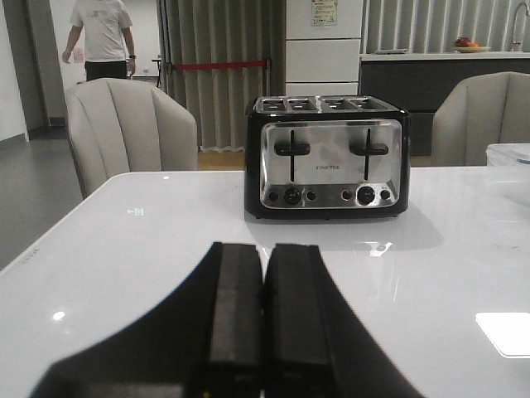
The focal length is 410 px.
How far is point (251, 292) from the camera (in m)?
0.093
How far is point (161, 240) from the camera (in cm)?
60.6
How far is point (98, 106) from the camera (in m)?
1.485
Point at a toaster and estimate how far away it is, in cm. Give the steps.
Position in the image: (327, 157)
Edge pixels: (245, 157), (409, 157)
Apparent span = 409 - 245 = 164 px
Real span ≈ 25.5 cm
Distance = focal length · real span / apparent span = 410 · 25.5 / 164 = 63.8 cm
